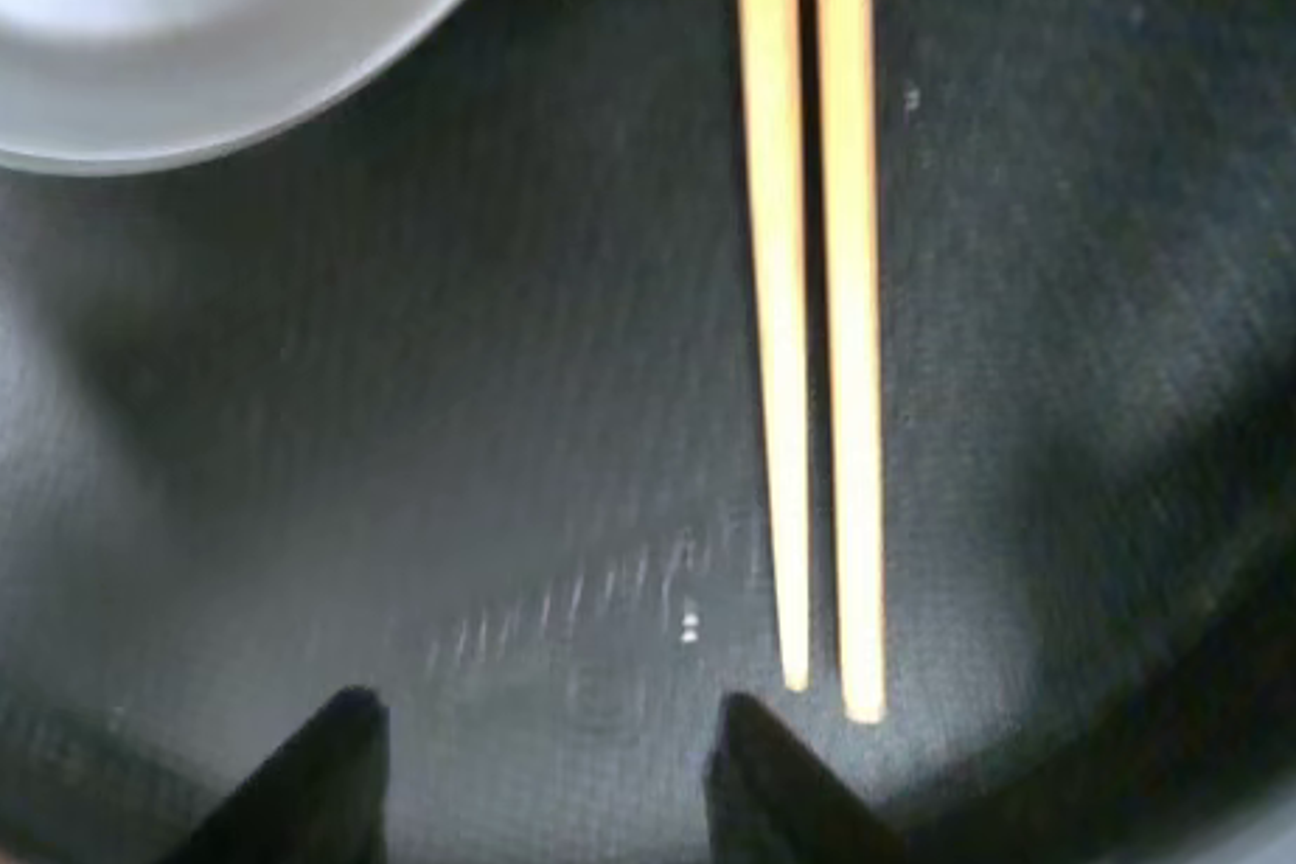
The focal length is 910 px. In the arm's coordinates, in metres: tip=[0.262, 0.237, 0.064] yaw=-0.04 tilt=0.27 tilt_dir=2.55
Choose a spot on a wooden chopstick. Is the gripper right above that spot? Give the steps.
Wooden chopstick: pixel (784, 394)
Spot straight below the gripper: (634, 493)
Gap right in the picture ≈ 0.024 m
Gap up in the picture ≈ 0.020 m
Picture right, in the arm's axes = (cos(yaw), sin(yaw)) = (cos(-0.04), sin(-0.04)) = (0.999, -0.040)
Picture up, in the arm's axes = (-sin(yaw), cos(yaw)) = (0.040, 0.999)
Move = gap right × picture right + gap up × picture up = 0.024 × (0.999, -0.040) + 0.020 × (0.040, 0.999) = (0.025, 0.019) m
Goal = tip + move = (0.262, 0.237) + (0.025, 0.019) = (0.287, 0.256) m
Distance to move = √(0.025² + 0.019²) = 0.031 m
Lined up (within 0.02 m)? 0.031 ≥ 0.02, so no
